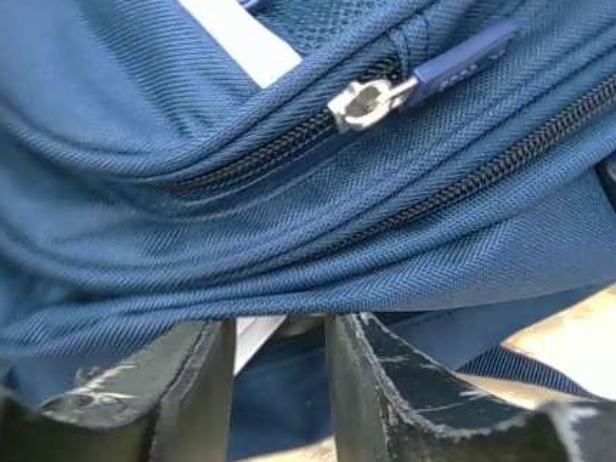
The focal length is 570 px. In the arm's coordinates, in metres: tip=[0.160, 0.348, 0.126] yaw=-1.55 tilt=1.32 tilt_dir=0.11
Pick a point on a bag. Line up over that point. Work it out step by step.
Bag: pixel (242, 235)
Going straight down, the gripper lands at: (277, 296)
Error right in the picture ≈ 0.006 m, ignoring height (the point only appears left of the landing spot because of the viewpoint)
Error up in the picture ≈ 0.001 m
Picture right, in the arm's axes = (cos(yaw), sin(yaw)) = (cos(-1.55), sin(-1.55)) = (0.021, -1.000)
Picture up, in the arm's axes = (-sin(yaw), cos(yaw)) = (1.000, 0.021)
Move = error right × picture right + error up × picture up = 0.006 × (0.021, -1.000) + 0.001 × (1.000, 0.021) = (0.001, -0.006) m
New position = tip + move = (0.160, 0.348) + (0.001, -0.006) = (0.161, 0.342) m
Distance to move = √(0.001² + (-0.006)²) = 0.006 m
Lined up already (within 0.02 m)? 0.006 < 0.02, so yes
